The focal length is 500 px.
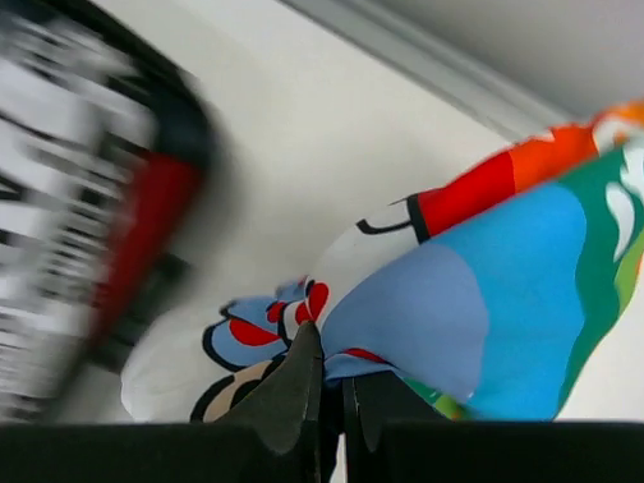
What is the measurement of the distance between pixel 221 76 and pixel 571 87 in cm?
29.4

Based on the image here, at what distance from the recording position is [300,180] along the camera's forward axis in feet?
1.379

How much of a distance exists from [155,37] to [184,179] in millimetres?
209

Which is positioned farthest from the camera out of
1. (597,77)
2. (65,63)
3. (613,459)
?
(597,77)

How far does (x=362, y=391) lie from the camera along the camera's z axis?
0.092m

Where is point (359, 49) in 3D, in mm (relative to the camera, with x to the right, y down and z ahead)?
(33, -169, 446)

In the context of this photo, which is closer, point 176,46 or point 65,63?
point 65,63

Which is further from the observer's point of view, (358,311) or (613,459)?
(358,311)

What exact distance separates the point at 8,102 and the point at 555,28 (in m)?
0.368

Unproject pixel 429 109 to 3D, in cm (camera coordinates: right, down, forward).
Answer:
(9.2, -11.2, 42.6)

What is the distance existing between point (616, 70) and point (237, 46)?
30.6cm

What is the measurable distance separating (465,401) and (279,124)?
0.340m

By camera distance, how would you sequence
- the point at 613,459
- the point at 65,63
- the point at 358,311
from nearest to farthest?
1. the point at 613,459
2. the point at 358,311
3. the point at 65,63

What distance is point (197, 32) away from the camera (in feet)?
1.484

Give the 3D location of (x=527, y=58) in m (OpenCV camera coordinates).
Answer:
(0.169, -0.151, 0.411)

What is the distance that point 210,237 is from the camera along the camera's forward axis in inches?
16.40

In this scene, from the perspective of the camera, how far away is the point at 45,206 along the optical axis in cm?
28.9

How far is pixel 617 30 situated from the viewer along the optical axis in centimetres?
33.5

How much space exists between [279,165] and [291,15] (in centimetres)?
13.9

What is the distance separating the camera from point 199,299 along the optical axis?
40.6 centimetres

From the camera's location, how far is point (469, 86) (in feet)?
1.432

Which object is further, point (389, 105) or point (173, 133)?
point (389, 105)

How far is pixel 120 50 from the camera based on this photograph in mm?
302
